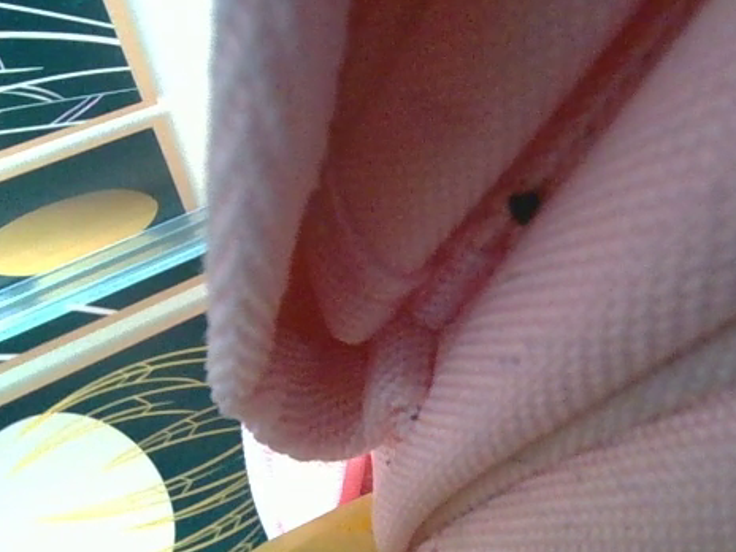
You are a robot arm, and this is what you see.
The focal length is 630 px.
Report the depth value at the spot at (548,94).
It's roughly 4.5 cm from the lens.

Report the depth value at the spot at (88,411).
About 72.6 cm.

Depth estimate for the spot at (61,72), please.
43.8 cm from the camera.

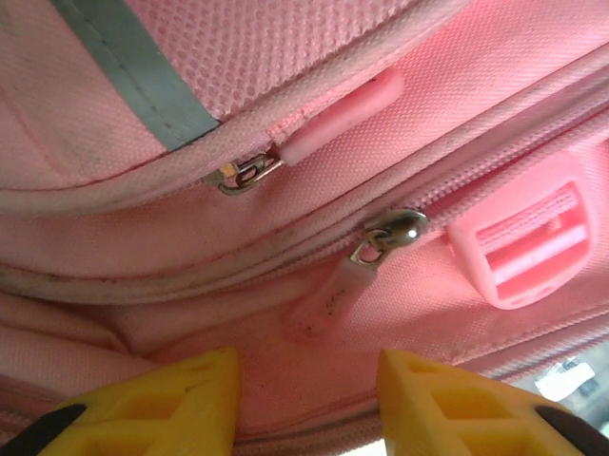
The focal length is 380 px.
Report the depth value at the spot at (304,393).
It's roughly 10.9 cm from the lens.

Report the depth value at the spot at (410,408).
About 6.8 cm.

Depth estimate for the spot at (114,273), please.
9.1 cm from the camera.

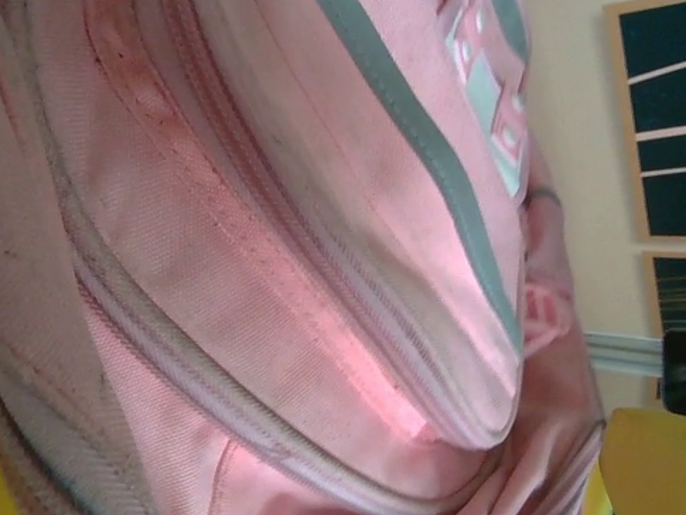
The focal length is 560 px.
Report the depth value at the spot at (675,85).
It's roughly 50.9 cm from the lens.

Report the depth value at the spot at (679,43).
About 47.6 cm.

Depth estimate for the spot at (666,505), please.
8.3 cm from the camera.

